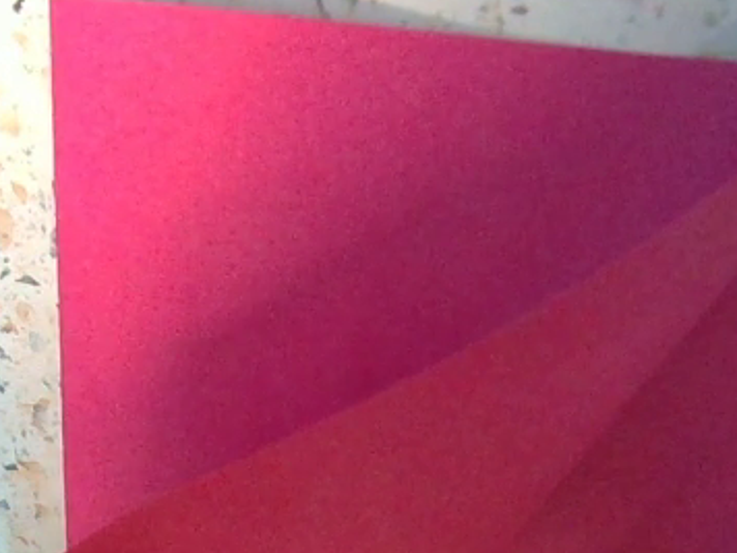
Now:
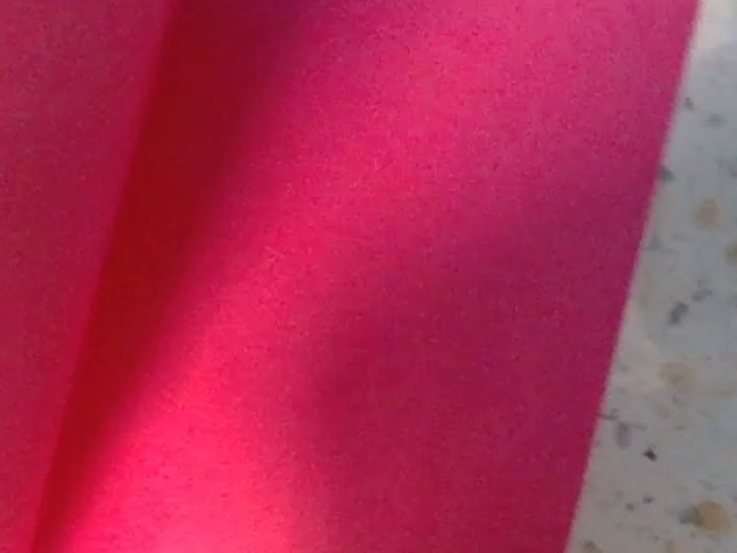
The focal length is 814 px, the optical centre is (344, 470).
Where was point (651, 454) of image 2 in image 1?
out of view
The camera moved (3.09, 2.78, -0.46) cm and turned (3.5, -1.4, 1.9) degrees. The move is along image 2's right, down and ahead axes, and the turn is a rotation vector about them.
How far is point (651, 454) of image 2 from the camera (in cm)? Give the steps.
Match in image 1: out of view, so can't triangulate
Estimated depth ≈ 7.6 cm
